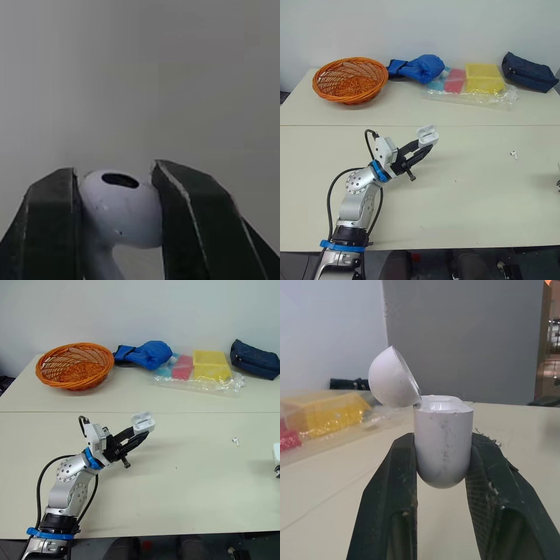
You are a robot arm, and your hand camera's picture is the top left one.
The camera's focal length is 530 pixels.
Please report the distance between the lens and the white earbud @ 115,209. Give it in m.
0.089 m.
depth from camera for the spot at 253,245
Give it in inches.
2.9 in.
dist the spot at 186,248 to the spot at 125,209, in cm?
1.6 cm.
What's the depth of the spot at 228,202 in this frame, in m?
0.079 m.
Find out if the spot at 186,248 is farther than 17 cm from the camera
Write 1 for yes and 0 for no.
0
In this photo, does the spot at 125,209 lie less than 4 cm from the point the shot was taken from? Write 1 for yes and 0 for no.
0
